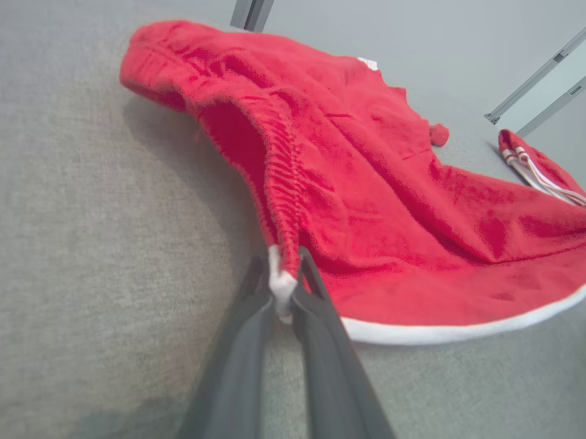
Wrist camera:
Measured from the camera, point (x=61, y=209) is 10.6 cm away.
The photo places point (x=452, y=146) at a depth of 32.3 cm.
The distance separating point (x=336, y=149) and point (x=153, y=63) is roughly 9.1 cm.
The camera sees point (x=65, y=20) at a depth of 17.3 cm.
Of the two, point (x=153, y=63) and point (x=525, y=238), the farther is point (x=525, y=238).
